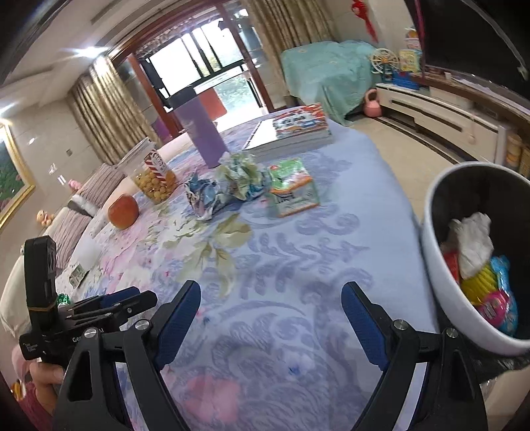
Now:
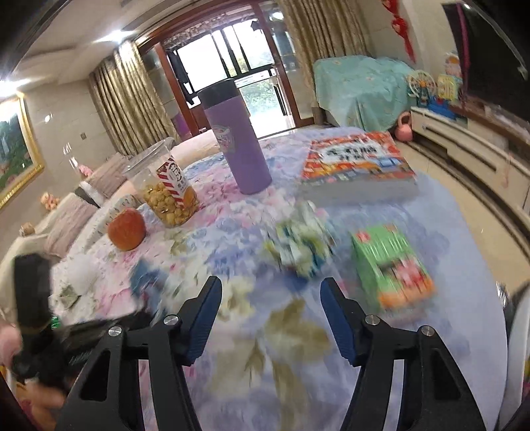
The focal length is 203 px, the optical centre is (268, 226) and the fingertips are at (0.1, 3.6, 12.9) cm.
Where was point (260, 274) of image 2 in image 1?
[215, 207]
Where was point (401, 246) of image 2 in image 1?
[298, 166]
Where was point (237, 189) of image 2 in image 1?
[205, 166]
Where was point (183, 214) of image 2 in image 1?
[166, 190]
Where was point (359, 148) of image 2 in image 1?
[292, 118]
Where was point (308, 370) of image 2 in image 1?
[236, 249]
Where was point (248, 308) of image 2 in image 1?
[205, 226]
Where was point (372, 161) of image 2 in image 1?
[297, 125]
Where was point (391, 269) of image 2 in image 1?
[287, 178]
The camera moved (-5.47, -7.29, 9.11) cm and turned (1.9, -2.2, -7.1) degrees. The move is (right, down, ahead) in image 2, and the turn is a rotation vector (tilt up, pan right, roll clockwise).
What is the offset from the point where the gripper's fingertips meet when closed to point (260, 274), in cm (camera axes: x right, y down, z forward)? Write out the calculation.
Same point in image 1: (215, 207)
Lens distortion: small
With the camera's turn undone = (215, 207) rotated by (-1.9, 2.2, 7.1) degrees = (226, 208)
Parallax in y = 208 - 274 = -66 px
Pixels from centre = 208 - 226 = -18 px
Depth = (focal length * move down - pixels from centre * move ahead) / parallax = (203 * (-7.29) - (-18) * 9.11) / (-66) = (-1479.87 - (-163.98)) / (-66) = -1315.89 / (-66) = 19.9 cm
Right of the camera = (x - centre x) * depth / focal length = (260 - 268) * 19.9 / 203 = -0.8 cm
Down from the camera = (y - centre y) * depth / focal length = (274 - 226) * 19.9 / 203 = 4.7 cm
Offset = (right, down, depth) - fingertips = (-0.8, 4.7, 19.9) - (0.1, 3.6, 12.9) = (-0.9, 1.1, 7.0) cm
Would closing now pinch that exact spot? no
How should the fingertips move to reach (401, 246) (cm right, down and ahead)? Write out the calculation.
Same point in image 1: (298, 166)
Lens distortion: too large to triangulate
Depth ≈ 13.4 cm
Right of the camera ≈ 10.5 cm
Down from the camera ≈ 1.5 cm
Offset = (right, down, depth) - fingertips = (10.5, 1.5, 13.4) - (0.1, 3.6, 12.9) = (10.4, -2.1, 0.5) cm
Would closing now pinch that exact spot? no
